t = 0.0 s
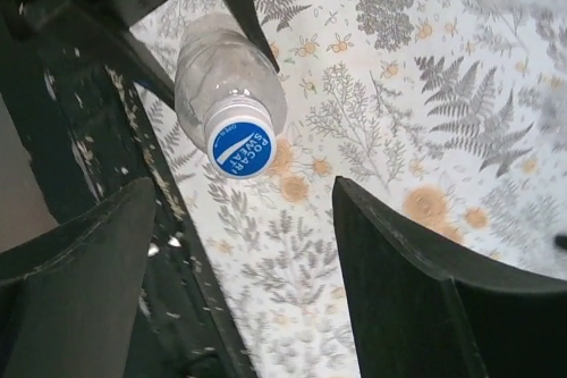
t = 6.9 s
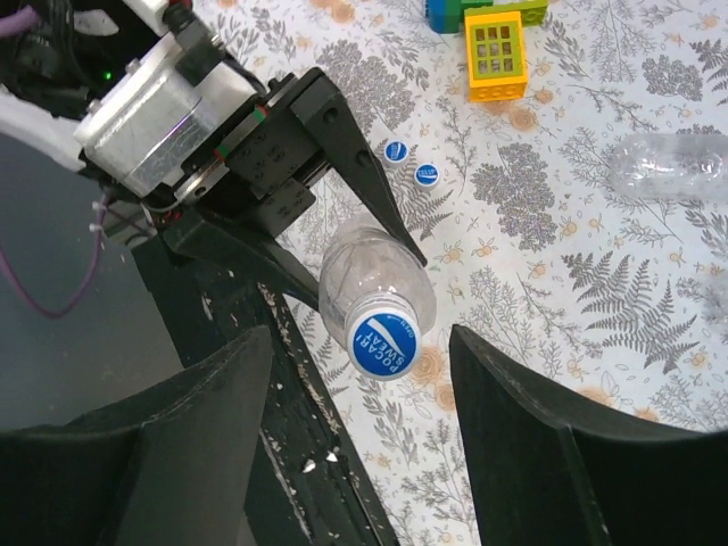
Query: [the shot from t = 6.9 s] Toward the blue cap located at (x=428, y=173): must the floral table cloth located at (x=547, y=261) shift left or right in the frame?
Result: Left
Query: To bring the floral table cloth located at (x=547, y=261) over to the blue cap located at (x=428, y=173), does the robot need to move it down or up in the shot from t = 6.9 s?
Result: Up
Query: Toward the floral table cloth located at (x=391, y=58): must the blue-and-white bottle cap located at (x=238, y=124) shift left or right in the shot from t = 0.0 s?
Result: Right
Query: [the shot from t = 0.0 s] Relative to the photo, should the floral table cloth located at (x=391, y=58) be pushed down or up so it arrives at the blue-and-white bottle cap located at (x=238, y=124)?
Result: Down
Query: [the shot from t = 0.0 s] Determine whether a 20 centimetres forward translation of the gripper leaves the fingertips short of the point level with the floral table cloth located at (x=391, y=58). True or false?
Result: True
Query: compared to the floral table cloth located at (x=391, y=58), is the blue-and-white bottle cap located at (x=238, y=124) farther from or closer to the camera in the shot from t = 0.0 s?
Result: Closer
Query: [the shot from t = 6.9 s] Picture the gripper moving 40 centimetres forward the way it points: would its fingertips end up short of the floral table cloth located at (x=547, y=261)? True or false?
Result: False
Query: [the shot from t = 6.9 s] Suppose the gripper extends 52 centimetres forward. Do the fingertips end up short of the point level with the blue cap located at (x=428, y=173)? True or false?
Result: False
